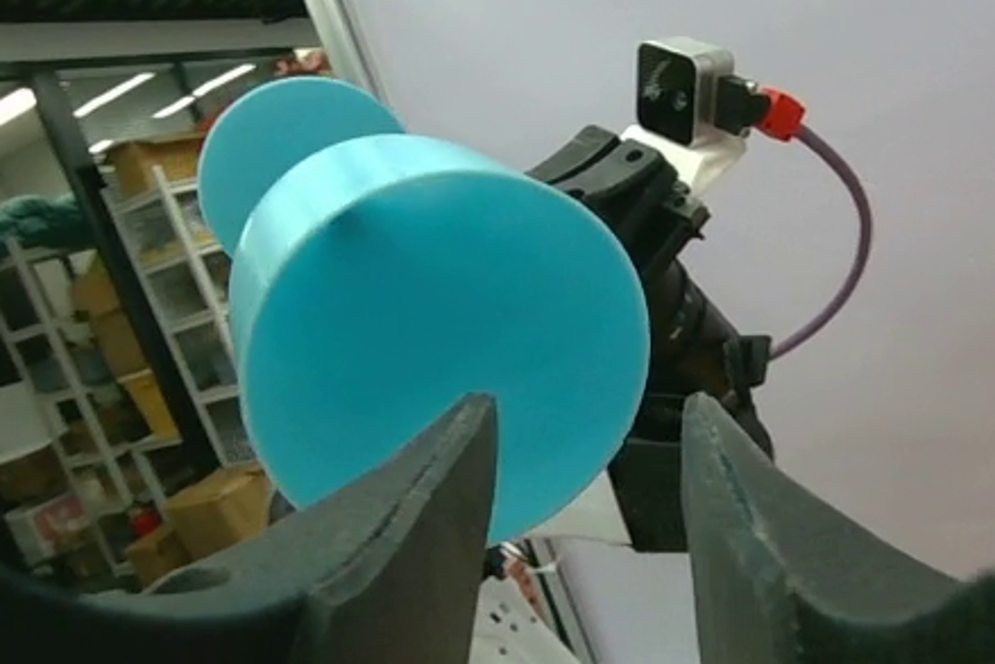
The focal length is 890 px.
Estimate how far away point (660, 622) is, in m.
0.913
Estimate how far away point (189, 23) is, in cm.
448.2
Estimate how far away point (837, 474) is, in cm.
78.9
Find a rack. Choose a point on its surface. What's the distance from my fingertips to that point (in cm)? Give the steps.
Where the fingertips would meet: pixel (587, 416), depth ≈ 14.9 cm
Rack: pixel (55, 329), depth ≈ 431.3 cm
Ahead = object depth - fingertip depth = 431.3 - 14.9 = 416.4 cm
Right of the fingertips ≈ -280.9 cm
Down from the fingertips ≈ 12.7 cm
Total distance = sqrt(ahead^2 + right^2 + down^2) = sqrt(416.4^2 + (-280.9)^2 + 12.7^2) = 502.4 cm
